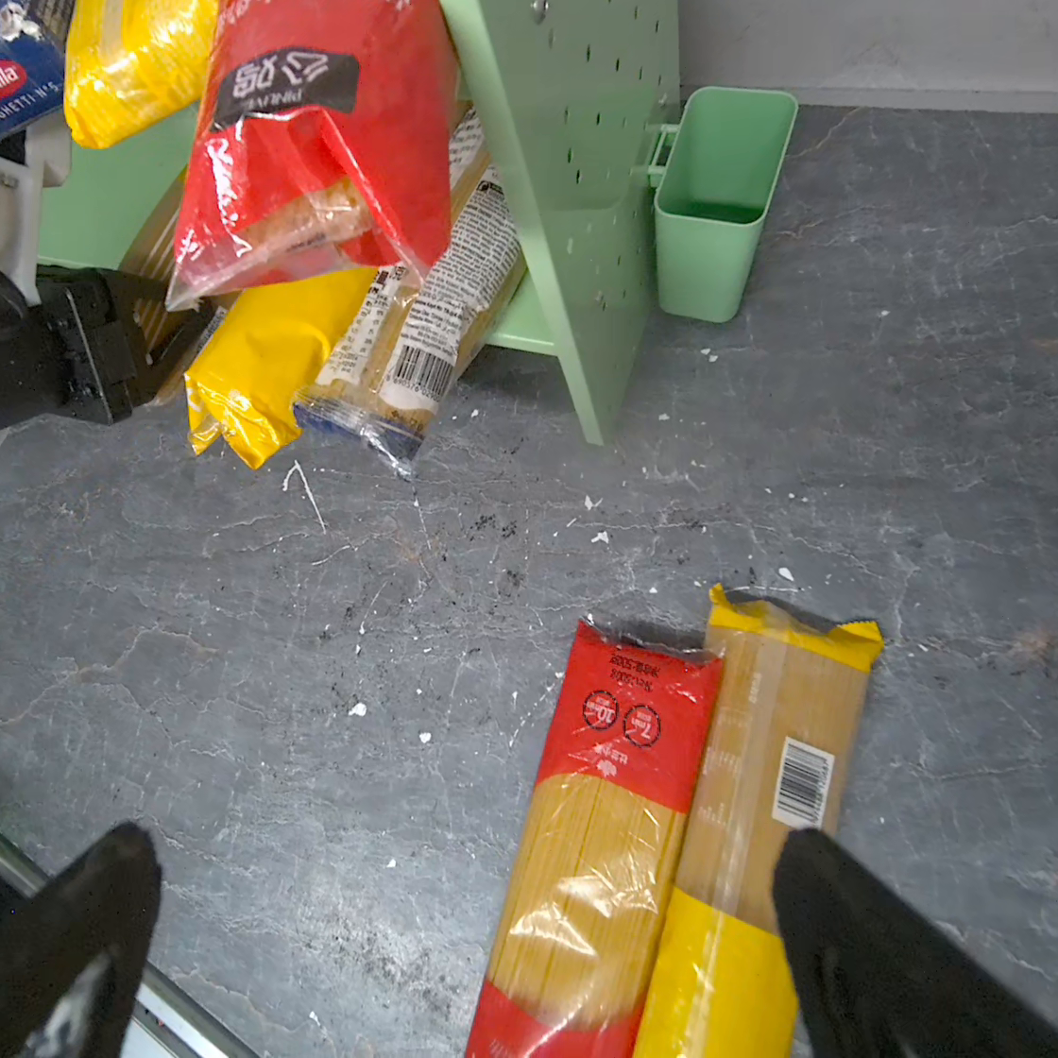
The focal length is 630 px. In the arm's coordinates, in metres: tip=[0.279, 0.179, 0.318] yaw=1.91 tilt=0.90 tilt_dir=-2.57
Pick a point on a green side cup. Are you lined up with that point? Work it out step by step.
Green side cup: pixel (719, 181)
Where the gripper would land if lowered vertically: (624, 805)
Error right in the picture ≈ 0.095 m
Error up in the picture ≈ 0.357 m
Picture right, in the arm's axes = (cos(yaw), sin(yaw)) = (cos(1.91), sin(1.91)) = (-0.333, 0.943)
Picture up, in the arm's axes = (-sin(yaw), cos(yaw)) = (-0.943, -0.333)
Move = error right · picture right + error up · picture up = 0.095 · (-0.333, 0.943) + 0.357 · (-0.943, -0.333) = (-0.368, -0.029) m
New position = tip + move = (0.279, 0.179) + (-0.368, -0.029) = (-0.089, 0.150) m
Length of the move = √((-0.368)² + (-0.029)²) = 0.369 m
Lined up (within 0.02 m)? 0.369 ≥ 0.02, so no
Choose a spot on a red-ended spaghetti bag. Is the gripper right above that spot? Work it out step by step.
Red-ended spaghetti bag: pixel (315, 174)
Where the gripper would land if lowered vertically: (624, 805)
Error right in the picture ≈ -0.044 m
Error up in the picture ≈ 0.143 m
Picture right, in the arm's axes = (cos(yaw), sin(yaw)) = (cos(1.91), sin(1.91)) = (-0.333, 0.943)
Picture up, in the arm's axes = (-sin(yaw), cos(yaw)) = (-0.943, -0.333)
Move = error right · picture right + error up · picture up = -0.044 · (-0.333, 0.943) + 0.143 · (-0.943, -0.333) = (-0.120, -0.089) m
New position = tip + move = (0.279, 0.179) + (-0.120, -0.089) = (0.159, 0.090) m
Length of the move = √((-0.120)² + (-0.089)²) = 0.149 m
Lined up (within 0.02 m)? 0.149 ≥ 0.02, so no
